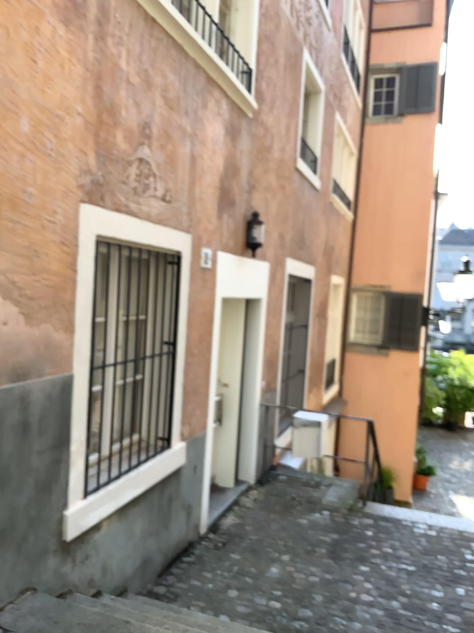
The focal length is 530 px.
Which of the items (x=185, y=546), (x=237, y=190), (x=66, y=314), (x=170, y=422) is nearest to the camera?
(x=66, y=314)

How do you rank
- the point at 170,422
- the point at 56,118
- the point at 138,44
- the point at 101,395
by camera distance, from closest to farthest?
the point at 56,118 < the point at 138,44 < the point at 101,395 < the point at 170,422

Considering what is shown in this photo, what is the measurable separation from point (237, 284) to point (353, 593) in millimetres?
2696

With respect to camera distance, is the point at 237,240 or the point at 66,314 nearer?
the point at 66,314

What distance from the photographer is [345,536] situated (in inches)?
183

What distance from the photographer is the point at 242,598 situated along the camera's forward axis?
365 cm

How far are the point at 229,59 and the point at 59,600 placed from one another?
409 centimetres

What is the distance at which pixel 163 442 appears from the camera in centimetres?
392

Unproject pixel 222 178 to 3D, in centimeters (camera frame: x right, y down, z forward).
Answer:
(-13, -114, 447)

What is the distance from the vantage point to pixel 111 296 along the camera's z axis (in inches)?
140

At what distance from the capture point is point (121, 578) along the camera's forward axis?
133 inches

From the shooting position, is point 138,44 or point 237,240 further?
point 237,240

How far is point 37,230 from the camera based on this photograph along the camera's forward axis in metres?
2.41

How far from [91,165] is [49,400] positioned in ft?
3.96

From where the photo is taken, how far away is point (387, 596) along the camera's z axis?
12.4 ft

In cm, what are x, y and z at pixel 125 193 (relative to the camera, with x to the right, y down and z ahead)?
(-65, -71, 309)

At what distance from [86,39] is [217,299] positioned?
95.1 inches

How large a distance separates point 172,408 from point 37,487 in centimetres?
148

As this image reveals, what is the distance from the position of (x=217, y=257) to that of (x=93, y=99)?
6.59 ft

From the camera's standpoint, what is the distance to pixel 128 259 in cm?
366

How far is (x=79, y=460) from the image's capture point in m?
2.82

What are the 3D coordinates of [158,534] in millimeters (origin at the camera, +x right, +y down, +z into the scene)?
(-571, 1564, 3801)

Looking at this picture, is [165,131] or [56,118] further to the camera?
[165,131]
